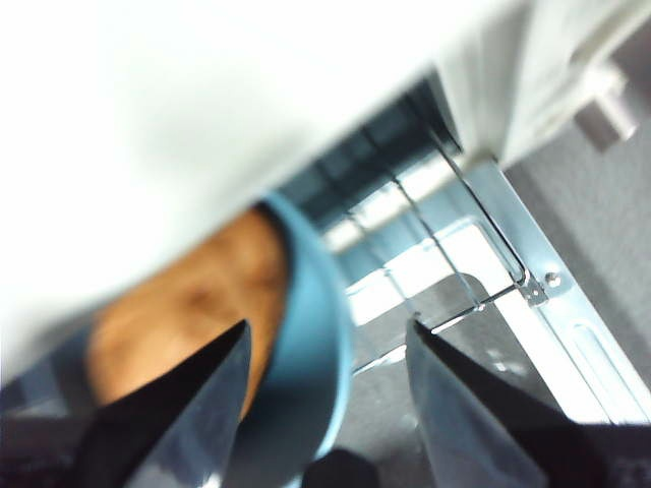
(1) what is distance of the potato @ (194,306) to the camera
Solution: I'd say 17.7 cm.
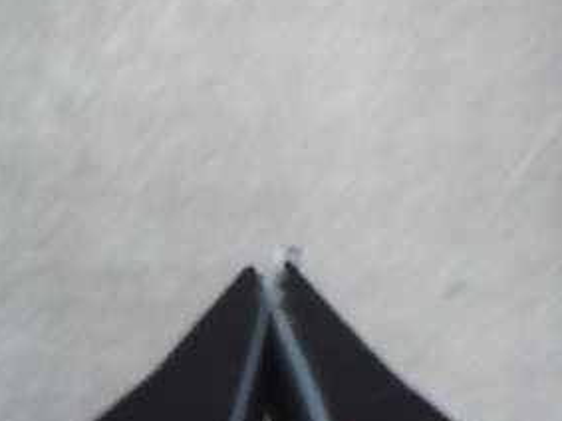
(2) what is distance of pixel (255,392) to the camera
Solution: I'd say 10.8 cm.
